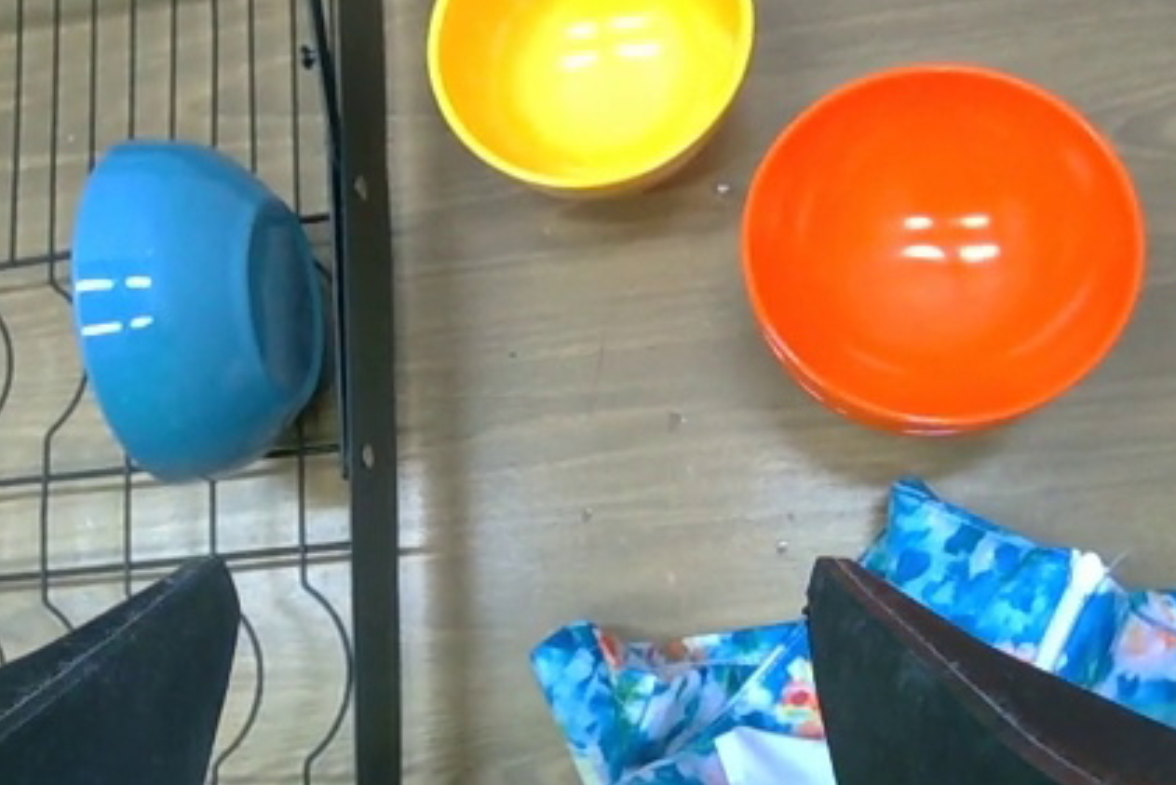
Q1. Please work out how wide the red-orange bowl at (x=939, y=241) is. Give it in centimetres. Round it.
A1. About 11 centimetres.

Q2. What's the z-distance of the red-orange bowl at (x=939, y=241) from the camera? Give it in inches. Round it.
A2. About 13 inches.

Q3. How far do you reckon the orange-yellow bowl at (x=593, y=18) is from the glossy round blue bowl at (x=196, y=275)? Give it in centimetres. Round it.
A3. About 18 centimetres.

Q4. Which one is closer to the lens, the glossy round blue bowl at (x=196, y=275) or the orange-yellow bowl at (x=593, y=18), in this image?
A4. The glossy round blue bowl.

